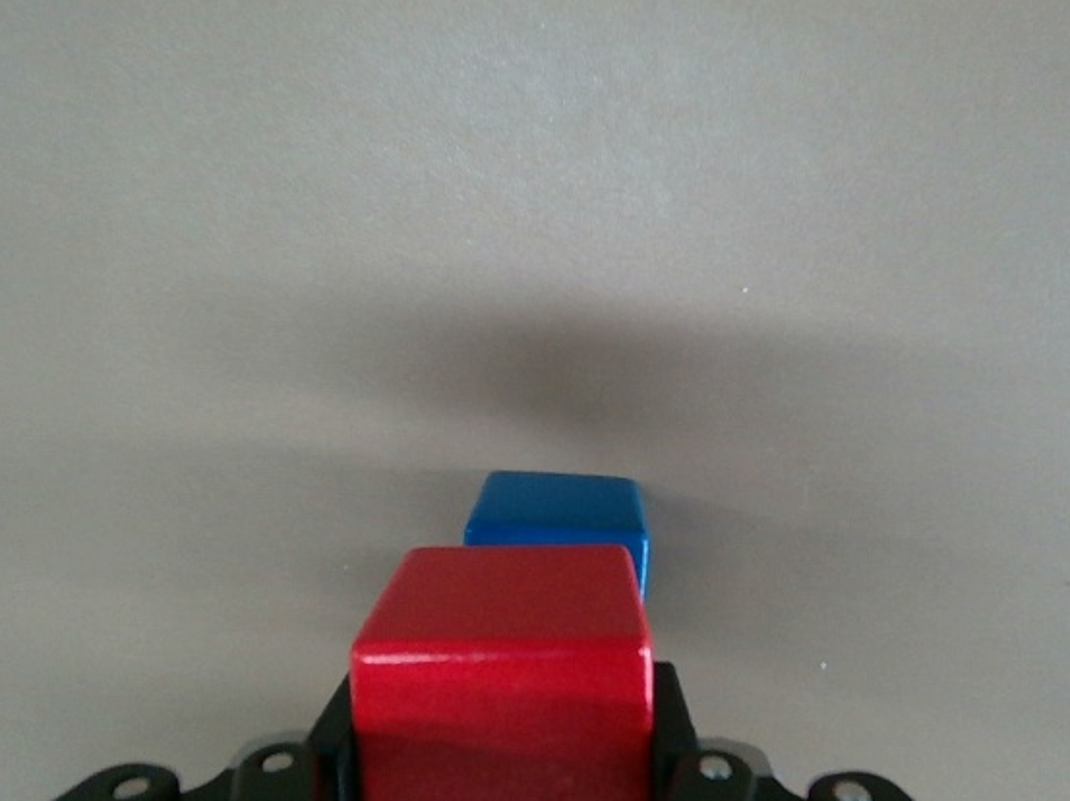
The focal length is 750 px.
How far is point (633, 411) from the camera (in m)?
0.24
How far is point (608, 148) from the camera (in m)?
0.22
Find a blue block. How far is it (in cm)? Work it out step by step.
Location: (523, 509)
Endpoints: (480, 492), (649, 540)
Apparent span = sqrt((649 - 480)**2 + (540 - 492)**2) = 176 px
Actual span ~ 5.3 cm
Depth = focal length * actual span / apparent span = 750 * 5.3 / 176 = 22.6 cm
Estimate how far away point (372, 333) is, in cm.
23.4
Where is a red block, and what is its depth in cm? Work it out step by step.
Location: (502, 656)
Endpoints: (355, 716), (651, 716)
Apparent span = 651 - 355 = 296 px
Actual span ~ 5.0 cm
Depth = focal length * actual span / apparent span = 750 * 5.0 / 296 = 12.7 cm
